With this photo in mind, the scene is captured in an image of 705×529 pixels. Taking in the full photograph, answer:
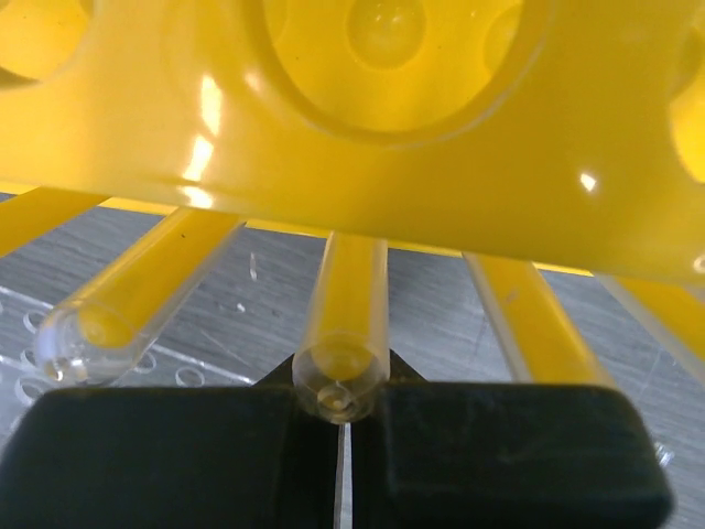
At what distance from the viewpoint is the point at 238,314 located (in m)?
0.155

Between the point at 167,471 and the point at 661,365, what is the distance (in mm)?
174

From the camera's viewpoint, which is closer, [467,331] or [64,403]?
[64,403]

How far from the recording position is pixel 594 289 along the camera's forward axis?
140 mm

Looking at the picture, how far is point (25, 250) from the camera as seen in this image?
0.148 meters

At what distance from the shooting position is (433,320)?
0.150 metres

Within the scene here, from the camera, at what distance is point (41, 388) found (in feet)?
0.586

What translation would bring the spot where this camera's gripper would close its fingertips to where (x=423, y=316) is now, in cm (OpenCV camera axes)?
(2.7, 0.0, 0.0)

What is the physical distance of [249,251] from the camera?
0.143 metres

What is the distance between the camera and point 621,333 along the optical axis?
0.483 feet

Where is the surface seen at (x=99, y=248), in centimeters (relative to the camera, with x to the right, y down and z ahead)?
(-8.6, -0.6, 14.6)

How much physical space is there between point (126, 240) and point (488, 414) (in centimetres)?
14.2

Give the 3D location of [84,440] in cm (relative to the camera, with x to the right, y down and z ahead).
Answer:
(-2.0, 1.3, 3.2)

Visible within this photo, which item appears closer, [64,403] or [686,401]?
[64,403]

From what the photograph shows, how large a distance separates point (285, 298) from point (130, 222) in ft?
0.185

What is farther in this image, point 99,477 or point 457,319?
point 457,319

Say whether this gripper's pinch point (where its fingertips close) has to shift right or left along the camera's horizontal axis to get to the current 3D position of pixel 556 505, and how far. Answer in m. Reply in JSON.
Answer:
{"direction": "right", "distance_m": 0.016}

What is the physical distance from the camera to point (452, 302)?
0.147 m

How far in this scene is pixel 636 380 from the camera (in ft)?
0.513

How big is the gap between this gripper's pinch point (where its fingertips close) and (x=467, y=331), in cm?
4.3

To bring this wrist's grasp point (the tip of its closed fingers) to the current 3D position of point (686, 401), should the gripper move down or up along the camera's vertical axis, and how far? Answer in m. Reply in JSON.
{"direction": "down", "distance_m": 0.033}

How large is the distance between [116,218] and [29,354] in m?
0.078

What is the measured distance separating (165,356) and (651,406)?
0.610 feet

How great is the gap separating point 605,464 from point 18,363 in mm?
211

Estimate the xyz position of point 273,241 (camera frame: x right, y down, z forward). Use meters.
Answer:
(-0.026, -0.008, 0.141)
